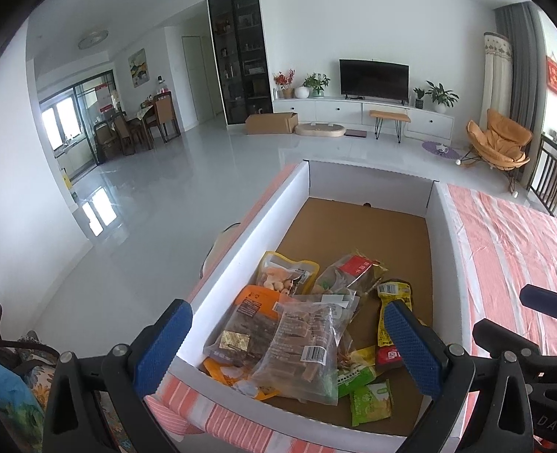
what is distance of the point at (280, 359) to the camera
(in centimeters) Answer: Around 16.2 centimeters
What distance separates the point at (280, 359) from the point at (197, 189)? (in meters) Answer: Around 1.872 meters
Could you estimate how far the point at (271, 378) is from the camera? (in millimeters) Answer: Around 155 millimeters
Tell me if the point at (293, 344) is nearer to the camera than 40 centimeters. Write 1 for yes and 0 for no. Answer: 1
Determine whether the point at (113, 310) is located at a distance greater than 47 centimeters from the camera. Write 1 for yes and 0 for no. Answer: 1
